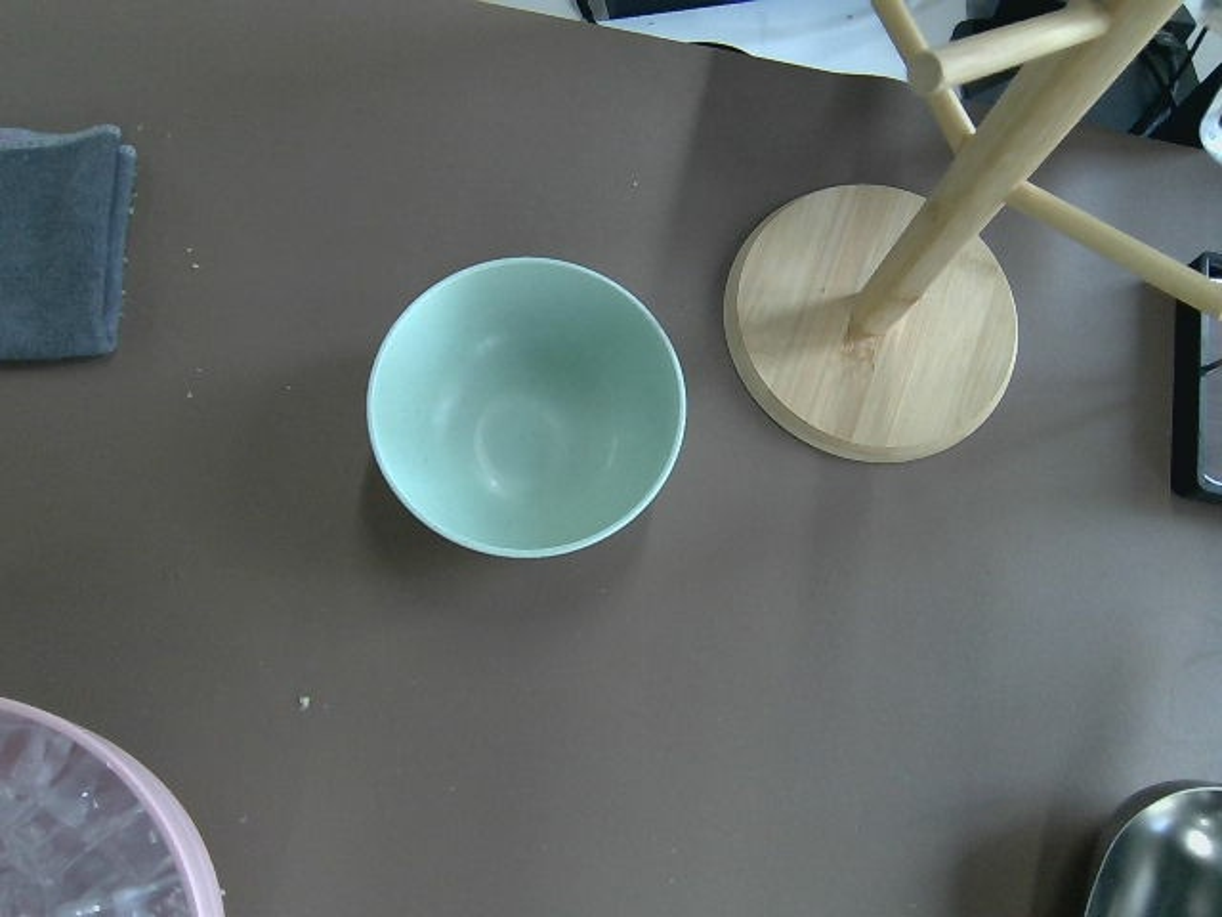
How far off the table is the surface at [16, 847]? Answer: 67 mm
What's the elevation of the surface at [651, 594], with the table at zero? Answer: 0 mm
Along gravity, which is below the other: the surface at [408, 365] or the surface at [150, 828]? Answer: The surface at [408, 365]
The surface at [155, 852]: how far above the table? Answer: 85 mm
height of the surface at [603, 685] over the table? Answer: 0 mm
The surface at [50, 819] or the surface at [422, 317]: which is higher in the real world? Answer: The surface at [50, 819]
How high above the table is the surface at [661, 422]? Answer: 46 mm
